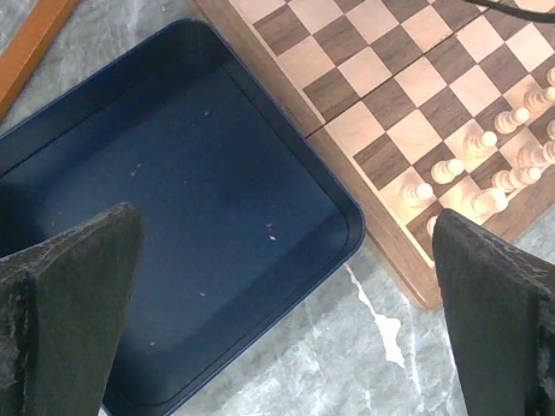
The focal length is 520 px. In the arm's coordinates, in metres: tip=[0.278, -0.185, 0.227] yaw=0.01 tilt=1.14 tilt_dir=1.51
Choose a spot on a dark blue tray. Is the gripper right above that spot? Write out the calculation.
Dark blue tray: at (167, 136)
Spot straight below the gripper: (249, 254)
Gap right in the picture ≈ -0.061 m
Gap up in the picture ≈ 0.081 m
Picture right, in the arm's axes = (cos(yaw), sin(yaw)) = (cos(0.01), sin(0.01)) = (1.000, 0.010)
Picture up, in the arm's axes = (-sin(yaw), cos(yaw)) = (-0.010, 1.000)
Move = gap right * picture right + gap up * picture up = -0.061 * (1.000, 0.010) + 0.081 * (-0.010, 1.000) = (-0.062, 0.080) m
Target = tip + move = (0.278, -0.185) + (-0.062, 0.080) = (0.216, -0.105) m
Length of the move = sqrt((-0.062)^2 + 0.080^2) = 0.101 m
Lined up (within 0.02 m)? 0.101 >= 0.02, so no
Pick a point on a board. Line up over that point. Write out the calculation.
Board: at (391, 65)
Spot straight below the gripper: (249, 254)
Gap right in the picture ≈ 0.096 m
Gap up in the picture ≈ 0.136 m
Picture right, in the arm's axes = (cos(yaw), sin(yaw)) = (cos(0.01), sin(0.01)) = (1.000, 0.010)
Picture up, in the arm's axes = (-sin(yaw), cos(yaw)) = (-0.010, 1.000)
Move = gap right * picture right + gap up * picture up = 0.096 * (1.000, 0.010) + 0.136 * (-0.010, 1.000) = (0.095, 0.137) m
Target = tip + move = (0.278, -0.185) + (0.095, 0.137) = (0.373, -0.048) m
Length of the move = sqrt(0.095^2 + 0.137^2) = 0.167 m
Lined up already (within 0.02 m)? 0.167 >= 0.02, so no
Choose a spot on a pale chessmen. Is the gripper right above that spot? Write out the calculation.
Pale chessmen: at (448, 167)
Spot straight below the gripper: (249, 254)
Gap right in the picture ≈ 0.128 m
Gap up in the picture ≈ 0.057 m
Picture right, in the arm's axes = (cos(yaw), sin(yaw)) = (cos(0.01), sin(0.01)) = (1.000, 0.010)
Picture up, in the arm's axes = (-sin(yaw), cos(yaw)) = (-0.010, 1.000)
Move = gap right * picture right + gap up * picture up = 0.128 * (1.000, 0.010) + 0.057 * (-0.010, 1.000) = (0.127, 0.058) m
Target = tip + move = (0.278, -0.185) + (0.127, 0.058) = (0.405, -0.127) m
Length of the move = sqrt(0.127^2 + 0.058^2) = 0.140 m
Lined up (within 0.02 m)? 0.140 >= 0.02, so no
